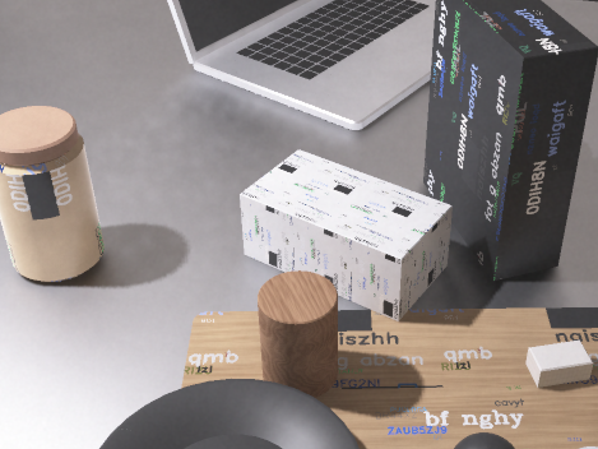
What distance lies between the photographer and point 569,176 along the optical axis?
0.72 meters

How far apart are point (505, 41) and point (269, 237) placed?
0.26 m

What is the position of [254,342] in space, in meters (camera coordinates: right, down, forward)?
(-0.035, 0.093, 0.718)

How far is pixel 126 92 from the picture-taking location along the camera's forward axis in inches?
41.22

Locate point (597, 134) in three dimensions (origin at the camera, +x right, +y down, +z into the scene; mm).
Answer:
(325, -98, 956)

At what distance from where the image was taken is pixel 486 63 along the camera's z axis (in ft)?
2.29

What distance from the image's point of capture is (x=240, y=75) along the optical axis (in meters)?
1.05

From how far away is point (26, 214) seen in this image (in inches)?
28.95

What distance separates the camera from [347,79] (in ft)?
3.41

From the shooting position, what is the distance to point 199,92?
1045 mm

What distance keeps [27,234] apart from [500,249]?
386 millimetres

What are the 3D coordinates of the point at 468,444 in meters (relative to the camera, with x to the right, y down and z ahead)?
(0.109, 0.141, 0.571)

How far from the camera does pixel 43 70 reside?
3.583ft

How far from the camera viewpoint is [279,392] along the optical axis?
65.2cm
